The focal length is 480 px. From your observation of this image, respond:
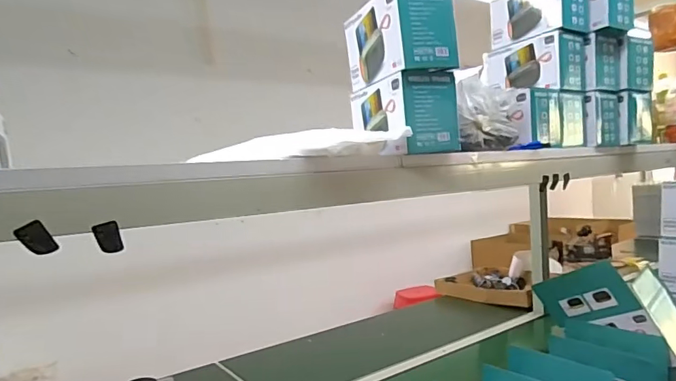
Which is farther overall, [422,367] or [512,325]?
[512,325]

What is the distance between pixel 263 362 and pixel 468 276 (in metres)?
0.957

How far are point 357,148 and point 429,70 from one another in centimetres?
14.3

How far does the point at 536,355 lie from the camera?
683 mm

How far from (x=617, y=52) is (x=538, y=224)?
2.298ft

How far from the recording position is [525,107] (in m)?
0.815

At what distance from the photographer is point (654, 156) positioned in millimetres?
1002

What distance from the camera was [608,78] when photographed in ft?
2.977

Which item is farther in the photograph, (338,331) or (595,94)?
(338,331)

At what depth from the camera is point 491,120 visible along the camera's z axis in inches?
29.00

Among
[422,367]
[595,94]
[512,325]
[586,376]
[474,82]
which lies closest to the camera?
[586,376]

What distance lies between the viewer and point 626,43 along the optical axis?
920 mm

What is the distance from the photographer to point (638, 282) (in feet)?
2.393

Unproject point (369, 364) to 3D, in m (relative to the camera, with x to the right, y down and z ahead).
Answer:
(0.117, 0.617, 1.672)

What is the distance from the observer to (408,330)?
5.785ft

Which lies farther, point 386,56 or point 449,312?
point 449,312

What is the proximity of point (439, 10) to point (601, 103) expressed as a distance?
483mm

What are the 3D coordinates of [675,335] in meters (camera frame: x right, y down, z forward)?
(0.549, 0.234, 0.710)

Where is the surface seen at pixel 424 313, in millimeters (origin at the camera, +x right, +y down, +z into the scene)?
(338, 473, 1806)

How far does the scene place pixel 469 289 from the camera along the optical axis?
182.6 centimetres

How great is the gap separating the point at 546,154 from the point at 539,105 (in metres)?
0.098

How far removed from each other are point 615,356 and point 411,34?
0.540 metres

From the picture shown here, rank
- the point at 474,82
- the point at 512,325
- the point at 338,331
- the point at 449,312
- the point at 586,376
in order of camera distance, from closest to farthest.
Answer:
the point at 586,376
the point at 474,82
the point at 512,325
the point at 338,331
the point at 449,312
